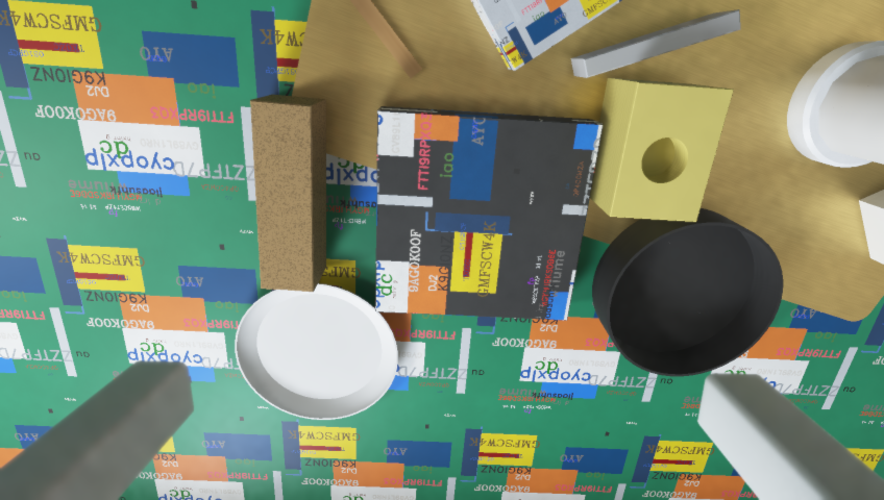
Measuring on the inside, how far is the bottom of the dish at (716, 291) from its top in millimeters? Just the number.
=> 33
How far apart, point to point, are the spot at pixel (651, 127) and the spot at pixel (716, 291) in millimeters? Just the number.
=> 189
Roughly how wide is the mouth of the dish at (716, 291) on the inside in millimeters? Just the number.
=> 136
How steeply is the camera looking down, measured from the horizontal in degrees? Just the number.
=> 68
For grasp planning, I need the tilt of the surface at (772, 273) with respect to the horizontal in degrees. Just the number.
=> 90
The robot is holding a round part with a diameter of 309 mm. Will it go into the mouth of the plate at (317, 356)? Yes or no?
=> No
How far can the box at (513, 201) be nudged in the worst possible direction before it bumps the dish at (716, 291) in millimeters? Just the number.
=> 26
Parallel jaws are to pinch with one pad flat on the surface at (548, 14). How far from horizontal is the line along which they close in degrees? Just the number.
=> 90
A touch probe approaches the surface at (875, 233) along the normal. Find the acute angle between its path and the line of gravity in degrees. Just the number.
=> 90
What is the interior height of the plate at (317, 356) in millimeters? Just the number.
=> 11
